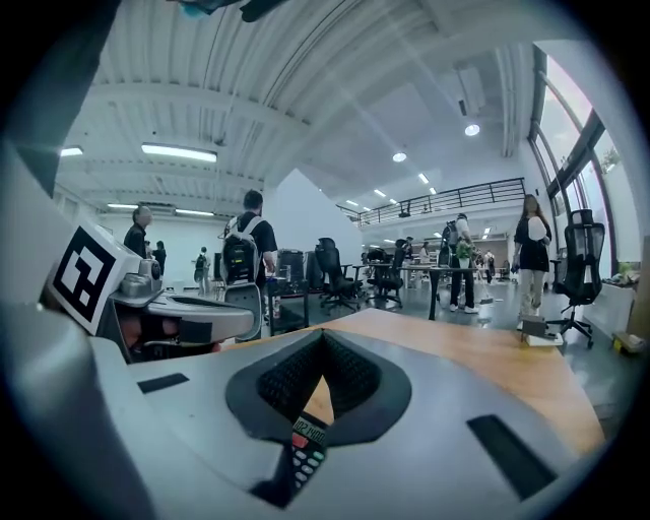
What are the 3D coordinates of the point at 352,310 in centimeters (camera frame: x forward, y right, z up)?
(232.0, 44.5, -83.8)

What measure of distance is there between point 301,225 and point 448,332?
3581 millimetres

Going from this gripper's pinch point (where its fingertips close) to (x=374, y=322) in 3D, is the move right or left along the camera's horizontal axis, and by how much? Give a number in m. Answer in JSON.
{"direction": "right", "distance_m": 0.271}

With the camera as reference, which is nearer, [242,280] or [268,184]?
[242,280]

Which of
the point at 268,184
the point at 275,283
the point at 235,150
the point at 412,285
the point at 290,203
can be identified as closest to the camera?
the point at 275,283

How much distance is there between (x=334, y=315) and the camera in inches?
82.40

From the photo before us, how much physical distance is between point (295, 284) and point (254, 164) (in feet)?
8.10

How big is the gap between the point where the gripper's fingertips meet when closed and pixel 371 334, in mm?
627

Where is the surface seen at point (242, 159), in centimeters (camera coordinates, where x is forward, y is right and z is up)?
(234.8, -151.5, 178.8)

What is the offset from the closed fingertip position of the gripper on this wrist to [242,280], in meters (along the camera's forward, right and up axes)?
(1.158, -0.727, -0.159)

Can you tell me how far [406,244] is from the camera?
2464 millimetres

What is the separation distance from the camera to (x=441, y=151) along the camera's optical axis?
4.14 m

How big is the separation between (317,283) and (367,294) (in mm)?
1187

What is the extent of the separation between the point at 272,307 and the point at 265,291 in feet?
0.61

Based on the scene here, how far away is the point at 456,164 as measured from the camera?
4045 millimetres

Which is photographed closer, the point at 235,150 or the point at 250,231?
the point at 250,231

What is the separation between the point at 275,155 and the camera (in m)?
2.34

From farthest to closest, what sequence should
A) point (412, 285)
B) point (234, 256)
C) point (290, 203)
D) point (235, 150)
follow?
1. point (412, 285)
2. point (290, 203)
3. point (235, 150)
4. point (234, 256)

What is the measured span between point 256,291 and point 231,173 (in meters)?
2.91

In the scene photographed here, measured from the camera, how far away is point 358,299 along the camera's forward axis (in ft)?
9.91

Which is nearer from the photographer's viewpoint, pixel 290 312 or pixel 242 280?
pixel 242 280

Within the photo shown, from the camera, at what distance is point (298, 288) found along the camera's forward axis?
1.70m

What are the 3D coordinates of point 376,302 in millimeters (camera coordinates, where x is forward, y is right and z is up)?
(2869, 1015, -888)

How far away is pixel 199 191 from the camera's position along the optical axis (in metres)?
3.30

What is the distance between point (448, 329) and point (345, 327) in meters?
0.50

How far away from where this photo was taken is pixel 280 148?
2.17 meters

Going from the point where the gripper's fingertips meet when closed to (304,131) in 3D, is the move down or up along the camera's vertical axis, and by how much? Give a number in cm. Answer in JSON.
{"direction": "up", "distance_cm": 169.9}
